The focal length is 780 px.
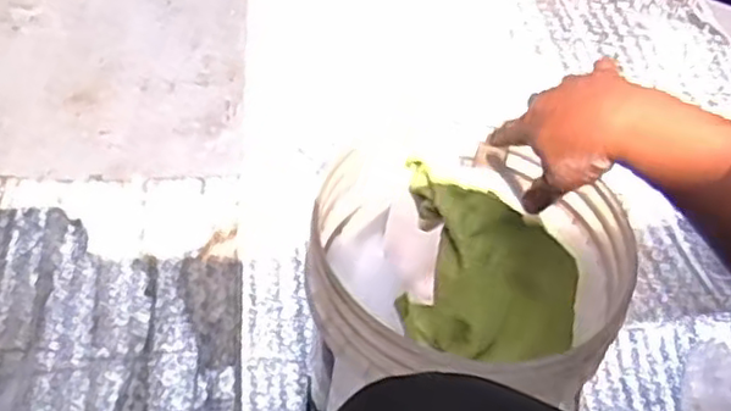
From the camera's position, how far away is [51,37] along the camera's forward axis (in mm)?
1411

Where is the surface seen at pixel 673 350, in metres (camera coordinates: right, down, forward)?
(0.413, 0.193, 1.041)

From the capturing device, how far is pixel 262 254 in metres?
1.116

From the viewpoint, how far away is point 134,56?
1396mm

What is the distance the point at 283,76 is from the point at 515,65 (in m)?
0.431

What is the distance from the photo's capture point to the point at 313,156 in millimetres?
1246

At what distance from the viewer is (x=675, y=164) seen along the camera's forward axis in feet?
1.678

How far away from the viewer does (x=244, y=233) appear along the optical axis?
3.732 ft

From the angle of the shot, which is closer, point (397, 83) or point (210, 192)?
point (210, 192)

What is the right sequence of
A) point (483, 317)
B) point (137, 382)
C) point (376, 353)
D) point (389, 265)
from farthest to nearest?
1. point (137, 382)
2. point (389, 265)
3. point (483, 317)
4. point (376, 353)

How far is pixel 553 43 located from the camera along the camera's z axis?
58.97 inches

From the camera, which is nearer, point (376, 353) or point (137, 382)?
point (376, 353)

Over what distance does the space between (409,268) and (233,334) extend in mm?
265

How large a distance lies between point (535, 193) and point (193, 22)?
101.2 cm

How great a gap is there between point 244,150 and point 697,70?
0.895 metres

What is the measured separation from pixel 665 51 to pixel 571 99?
3.457ft

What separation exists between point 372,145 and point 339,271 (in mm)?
453

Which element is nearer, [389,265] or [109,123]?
[389,265]

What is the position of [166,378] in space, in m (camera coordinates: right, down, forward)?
(-0.243, 0.211, 0.993)

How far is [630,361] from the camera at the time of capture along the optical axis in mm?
1037

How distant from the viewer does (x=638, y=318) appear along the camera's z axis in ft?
3.484

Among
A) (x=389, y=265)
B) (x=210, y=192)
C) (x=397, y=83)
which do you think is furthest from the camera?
(x=397, y=83)

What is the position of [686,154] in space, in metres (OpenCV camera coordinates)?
(0.215, -0.035, 0.509)
